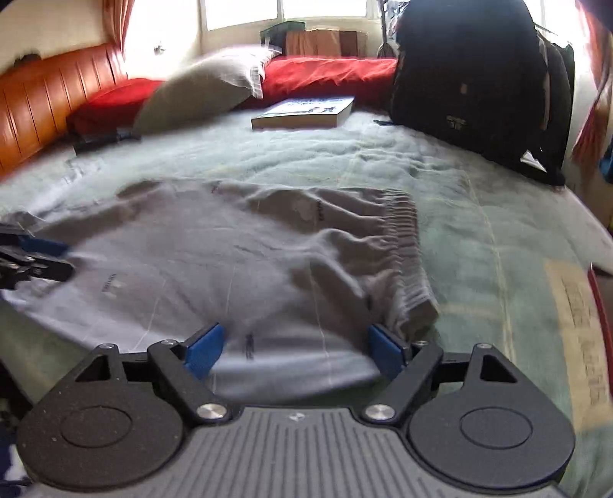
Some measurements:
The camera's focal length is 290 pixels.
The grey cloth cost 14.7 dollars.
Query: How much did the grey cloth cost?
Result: The grey cloth cost 14.7 dollars.
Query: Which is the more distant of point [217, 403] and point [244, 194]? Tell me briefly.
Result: The more distant is point [244, 194].
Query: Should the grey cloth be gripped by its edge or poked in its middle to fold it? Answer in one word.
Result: Edge
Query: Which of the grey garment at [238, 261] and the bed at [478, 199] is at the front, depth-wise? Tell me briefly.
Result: Going with the grey garment.
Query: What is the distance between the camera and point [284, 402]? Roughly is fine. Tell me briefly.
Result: It's about 5in away.
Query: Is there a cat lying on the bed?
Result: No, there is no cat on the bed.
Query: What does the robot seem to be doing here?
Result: It seems to be folding or spreading out a grey piece of cloth on a bed.
